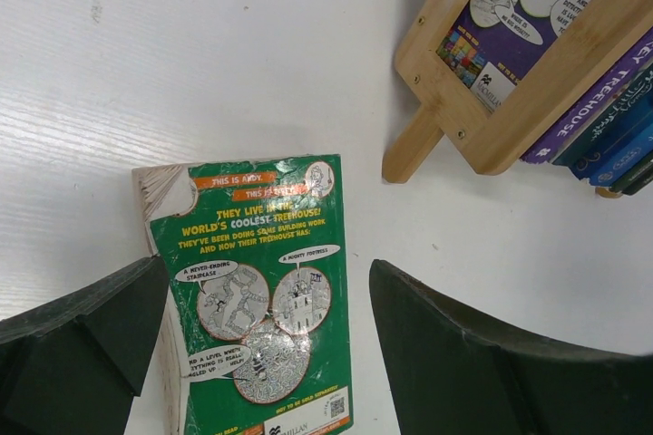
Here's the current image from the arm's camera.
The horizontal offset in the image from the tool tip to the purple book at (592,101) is 18.6 cm right.
